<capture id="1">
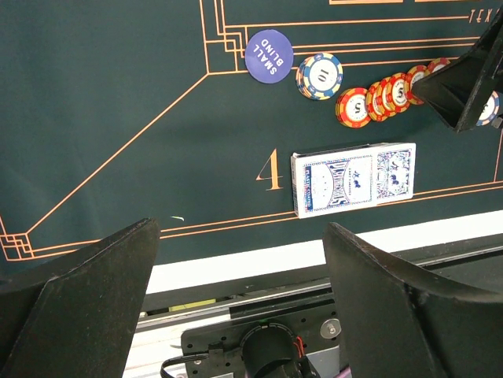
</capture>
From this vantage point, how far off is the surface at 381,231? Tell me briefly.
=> About 37.9 cm.
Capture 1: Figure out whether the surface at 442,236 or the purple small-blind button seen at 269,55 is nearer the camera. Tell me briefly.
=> The purple small-blind button seen at 269,55, it seems.
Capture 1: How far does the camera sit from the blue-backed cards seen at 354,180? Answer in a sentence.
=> The depth is 33.1 cm.
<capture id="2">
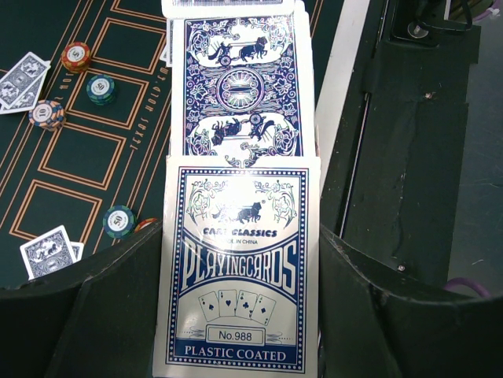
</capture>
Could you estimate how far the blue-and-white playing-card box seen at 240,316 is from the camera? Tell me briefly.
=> Approximately 12.0 cm.
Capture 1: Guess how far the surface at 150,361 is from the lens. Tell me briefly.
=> Looks like 36.7 cm.
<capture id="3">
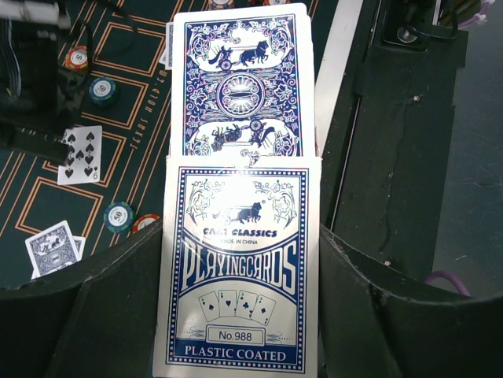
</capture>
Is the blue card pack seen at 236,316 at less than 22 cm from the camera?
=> yep
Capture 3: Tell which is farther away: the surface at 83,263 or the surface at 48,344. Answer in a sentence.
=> The surface at 83,263 is further.
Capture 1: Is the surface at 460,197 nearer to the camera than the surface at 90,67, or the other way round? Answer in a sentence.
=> Pretty sure it's the surface at 90,67.
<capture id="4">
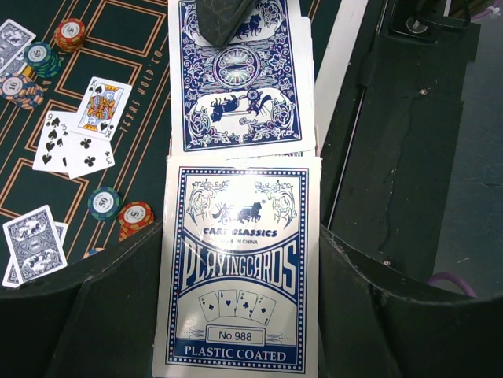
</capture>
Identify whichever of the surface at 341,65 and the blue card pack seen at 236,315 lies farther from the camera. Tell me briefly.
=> The surface at 341,65, by depth.
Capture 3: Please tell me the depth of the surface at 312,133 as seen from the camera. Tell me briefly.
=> Estimated at 13.2 cm.
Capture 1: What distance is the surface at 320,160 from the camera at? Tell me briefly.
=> Roughly 31.7 cm from the viewpoint.
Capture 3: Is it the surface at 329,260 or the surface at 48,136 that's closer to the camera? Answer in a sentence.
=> I'd say the surface at 329,260.
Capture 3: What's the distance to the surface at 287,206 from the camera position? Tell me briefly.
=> Roughly 12.6 cm from the viewpoint.
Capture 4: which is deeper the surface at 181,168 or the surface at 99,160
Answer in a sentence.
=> My answer is the surface at 99,160.
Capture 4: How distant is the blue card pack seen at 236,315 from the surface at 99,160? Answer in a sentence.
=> The distance is about 36.9 cm.
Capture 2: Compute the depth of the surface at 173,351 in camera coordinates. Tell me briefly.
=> 12.1 cm.
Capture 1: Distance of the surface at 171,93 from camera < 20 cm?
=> nope
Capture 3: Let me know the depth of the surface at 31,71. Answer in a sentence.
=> It's roughly 24.8 cm from the lens.
